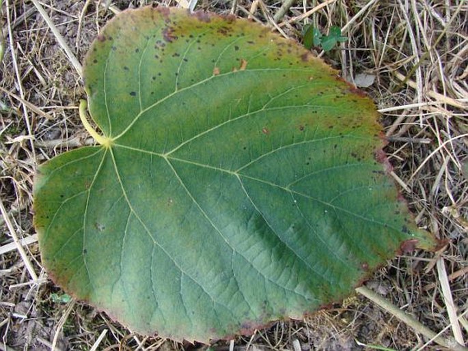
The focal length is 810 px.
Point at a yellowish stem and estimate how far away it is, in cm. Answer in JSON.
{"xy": [90, 128], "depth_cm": 26.1}
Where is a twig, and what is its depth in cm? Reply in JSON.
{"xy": [409, 320], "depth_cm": 28.4}
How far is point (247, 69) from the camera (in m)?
0.253
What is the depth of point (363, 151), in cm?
25.4
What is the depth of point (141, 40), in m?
0.255
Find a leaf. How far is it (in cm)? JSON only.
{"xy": [217, 179], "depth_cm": 25.8}
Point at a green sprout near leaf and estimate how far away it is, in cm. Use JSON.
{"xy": [321, 38], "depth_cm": 28.7}
